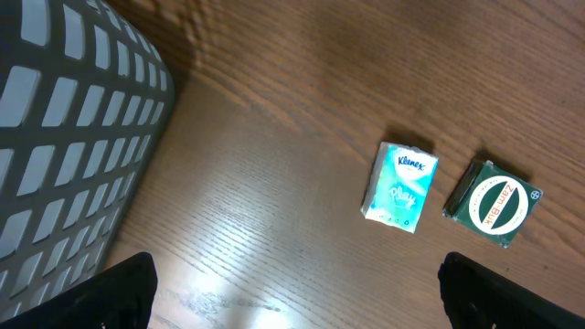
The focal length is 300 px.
Of the two, the spot at pixel (x=114, y=96) and the spot at pixel (x=175, y=27), the farther is the spot at pixel (x=175, y=27).
Of the two, the spot at pixel (x=491, y=105) and the spot at pixel (x=452, y=301), the farther is the spot at pixel (x=491, y=105).
The camera sees the spot at pixel (x=500, y=273) at a depth of 30.9 cm.
The camera is separated from the spot at pixel (x=105, y=260) by 32.2 cm.
As the crow flies, the spot at pixel (x=452, y=301) to the spot at pixel (x=105, y=260) is 35.3 cm.
